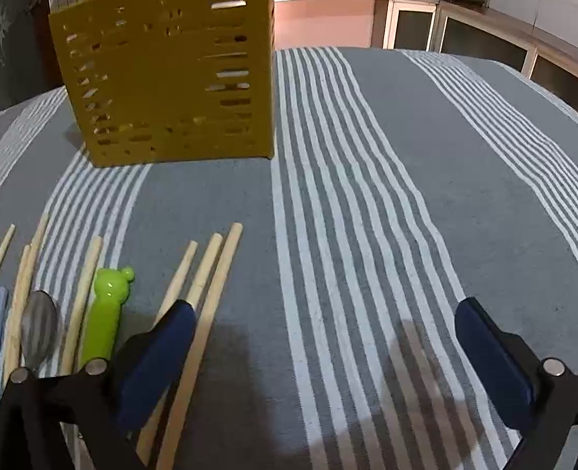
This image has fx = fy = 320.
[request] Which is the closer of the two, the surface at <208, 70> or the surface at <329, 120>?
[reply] The surface at <208, 70>.
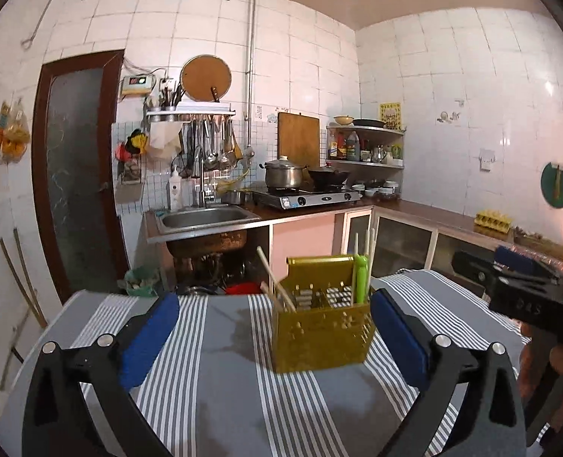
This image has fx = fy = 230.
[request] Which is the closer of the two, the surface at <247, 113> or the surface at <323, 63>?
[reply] The surface at <247, 113>.
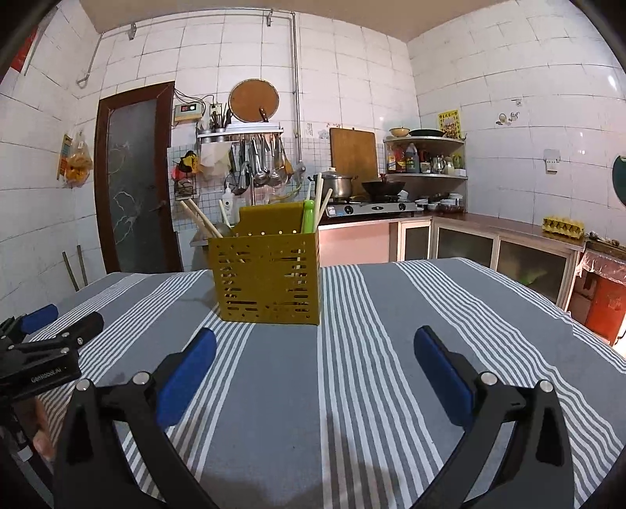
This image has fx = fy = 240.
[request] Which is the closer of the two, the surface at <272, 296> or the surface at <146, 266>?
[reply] The surface at <272, 296>.
